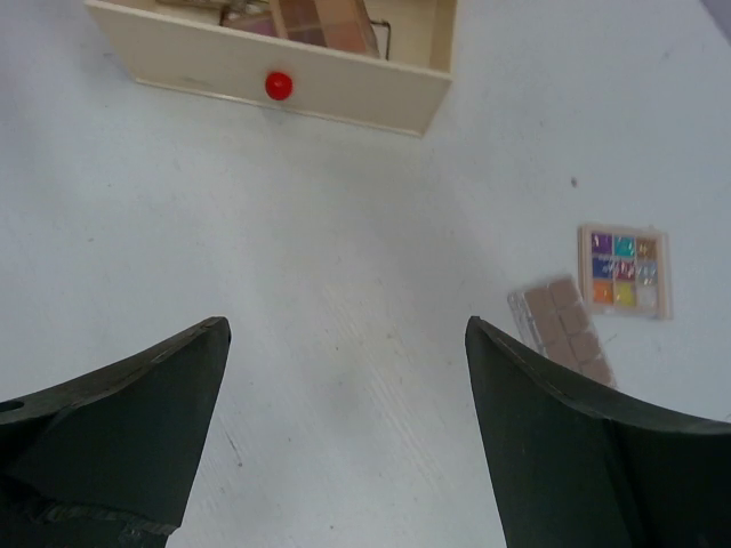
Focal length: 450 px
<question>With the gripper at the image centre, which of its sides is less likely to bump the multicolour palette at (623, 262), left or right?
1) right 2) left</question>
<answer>2</answer>
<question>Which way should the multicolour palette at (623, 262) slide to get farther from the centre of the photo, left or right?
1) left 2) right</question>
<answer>2</answer>
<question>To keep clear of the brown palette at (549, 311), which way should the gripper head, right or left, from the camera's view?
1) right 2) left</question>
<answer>2</answer>
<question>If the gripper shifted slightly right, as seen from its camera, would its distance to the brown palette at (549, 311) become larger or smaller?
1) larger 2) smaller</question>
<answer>2</answer>
